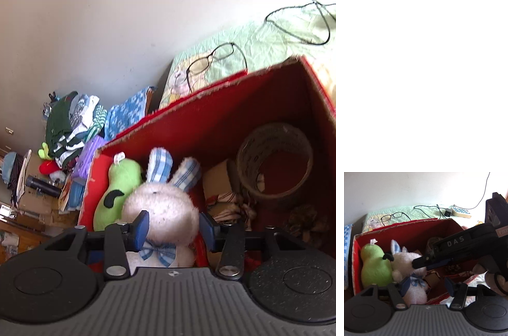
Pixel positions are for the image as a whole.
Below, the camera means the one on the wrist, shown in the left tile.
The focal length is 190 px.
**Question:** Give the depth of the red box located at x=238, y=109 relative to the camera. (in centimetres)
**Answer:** 17.3 centimetres.

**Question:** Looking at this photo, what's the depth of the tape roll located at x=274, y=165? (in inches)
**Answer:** 8.5 inches.

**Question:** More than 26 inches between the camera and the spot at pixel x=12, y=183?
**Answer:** Yes.

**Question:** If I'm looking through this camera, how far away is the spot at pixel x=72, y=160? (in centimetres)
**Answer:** 67.5 centimetres.

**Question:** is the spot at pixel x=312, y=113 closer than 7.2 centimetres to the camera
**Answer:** No.

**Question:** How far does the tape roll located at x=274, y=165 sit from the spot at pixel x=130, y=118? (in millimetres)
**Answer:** 468 millimetres.

